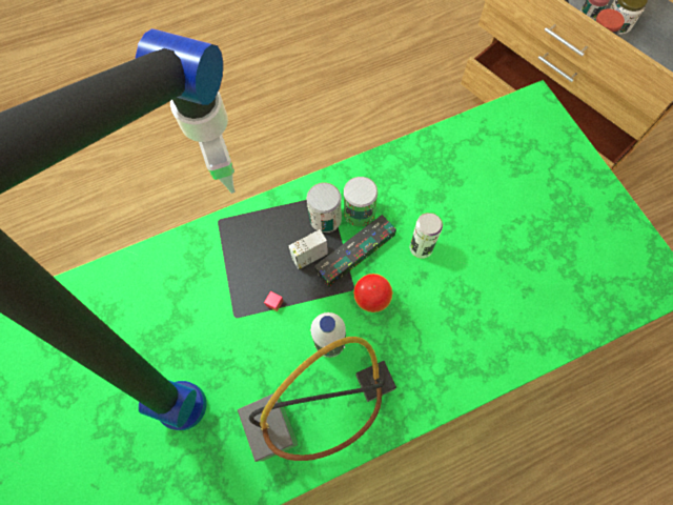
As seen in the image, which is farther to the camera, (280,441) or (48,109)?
(280,441)

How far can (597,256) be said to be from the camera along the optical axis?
3.734 feet

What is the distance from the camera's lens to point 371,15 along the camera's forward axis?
93.07 inches

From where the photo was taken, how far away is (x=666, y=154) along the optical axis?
81.19 inches

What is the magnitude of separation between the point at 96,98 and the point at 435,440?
1.53 m

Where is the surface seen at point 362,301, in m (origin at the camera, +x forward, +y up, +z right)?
(1.048, -0.101, 0.053)

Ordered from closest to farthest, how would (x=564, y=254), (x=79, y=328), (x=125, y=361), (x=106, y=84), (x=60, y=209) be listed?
(x=106, y=84) → (x=79, y=328) → (x=125, y=361) → (x=564, y=254) → (x=60, y=209)

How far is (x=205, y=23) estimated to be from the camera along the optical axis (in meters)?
2.36

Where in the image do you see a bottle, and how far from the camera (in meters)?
(328, 332), 0.936 meters

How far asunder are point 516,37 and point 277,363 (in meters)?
1.31

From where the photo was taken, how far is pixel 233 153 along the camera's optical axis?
210.1 centimetres

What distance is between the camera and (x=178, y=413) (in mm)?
900

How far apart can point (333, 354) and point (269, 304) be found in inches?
6.84

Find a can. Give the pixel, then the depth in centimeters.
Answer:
(360, 201), 107.6 centimeters

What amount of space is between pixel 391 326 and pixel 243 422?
36.4 centimetres

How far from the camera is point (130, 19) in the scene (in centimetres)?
238.1

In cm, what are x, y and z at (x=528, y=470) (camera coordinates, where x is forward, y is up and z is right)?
(163.9, -70.7, 62.1)

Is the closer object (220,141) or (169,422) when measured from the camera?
(220,141)

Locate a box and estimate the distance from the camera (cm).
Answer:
(308, 249), 106.9 cm

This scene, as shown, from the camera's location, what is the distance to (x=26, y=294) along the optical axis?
457mm
